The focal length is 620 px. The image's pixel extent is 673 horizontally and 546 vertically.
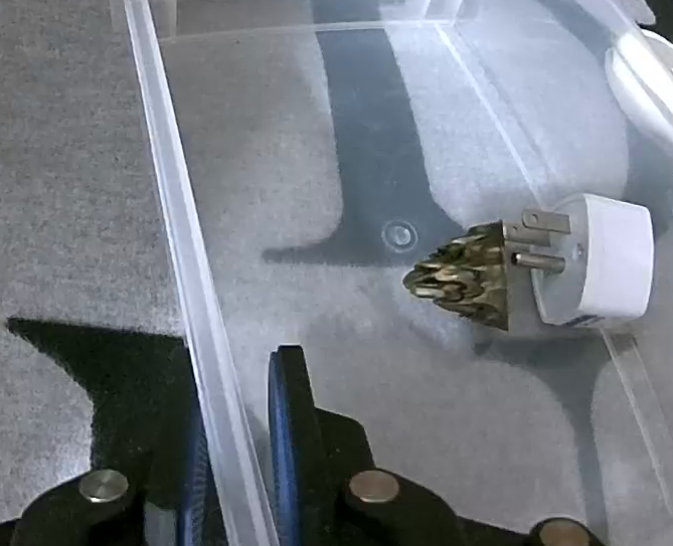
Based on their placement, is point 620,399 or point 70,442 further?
point 620,399

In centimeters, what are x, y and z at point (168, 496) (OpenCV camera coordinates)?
(-2.2, 3.1, 7.9)

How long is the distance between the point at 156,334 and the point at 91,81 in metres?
0.11

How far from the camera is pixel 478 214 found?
22.0 centimetres

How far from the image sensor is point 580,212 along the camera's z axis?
0.18m

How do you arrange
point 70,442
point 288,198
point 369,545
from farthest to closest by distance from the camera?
point 288,198, point 70,442, point 369,545

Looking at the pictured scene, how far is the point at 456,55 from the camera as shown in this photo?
0.854 feet

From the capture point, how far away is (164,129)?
0.12 m

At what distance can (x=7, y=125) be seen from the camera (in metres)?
0.20

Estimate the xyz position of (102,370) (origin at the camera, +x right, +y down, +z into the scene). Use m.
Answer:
(-0.065, 0.029, 0.164)

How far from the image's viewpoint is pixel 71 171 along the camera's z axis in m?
0.19

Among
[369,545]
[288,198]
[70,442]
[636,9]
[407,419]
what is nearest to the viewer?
[369,545]

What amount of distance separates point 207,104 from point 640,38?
0.16 m

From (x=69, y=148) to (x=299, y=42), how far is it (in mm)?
104

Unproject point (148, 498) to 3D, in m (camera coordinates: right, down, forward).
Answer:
(-0.025, 0.032, 0.078)

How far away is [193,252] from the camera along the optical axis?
105mm

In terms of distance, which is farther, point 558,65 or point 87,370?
point 558,65

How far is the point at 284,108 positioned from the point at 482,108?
85 millimetres

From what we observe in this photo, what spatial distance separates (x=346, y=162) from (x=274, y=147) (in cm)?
2.6

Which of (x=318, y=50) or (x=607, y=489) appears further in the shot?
(x=318, y=50)

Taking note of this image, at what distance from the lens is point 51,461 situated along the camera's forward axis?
14.9 cm

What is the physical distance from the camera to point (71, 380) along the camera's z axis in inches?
6.32

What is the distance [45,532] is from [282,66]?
203 mm
